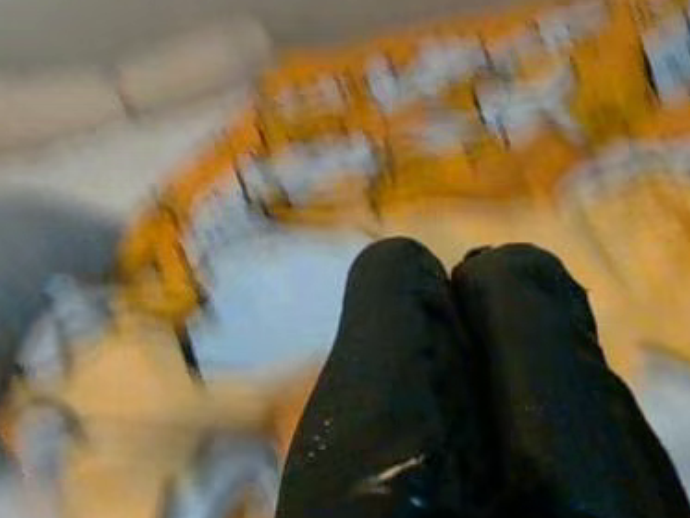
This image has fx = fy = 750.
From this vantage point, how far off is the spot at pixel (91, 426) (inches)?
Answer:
13.9 in
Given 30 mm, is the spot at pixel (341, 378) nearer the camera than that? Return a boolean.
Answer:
False
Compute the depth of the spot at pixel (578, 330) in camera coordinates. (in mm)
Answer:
76 mm
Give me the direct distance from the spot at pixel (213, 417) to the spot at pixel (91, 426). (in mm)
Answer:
57 mm
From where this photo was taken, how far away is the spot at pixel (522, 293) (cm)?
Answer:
8.1 cm
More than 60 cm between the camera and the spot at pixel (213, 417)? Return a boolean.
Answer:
False
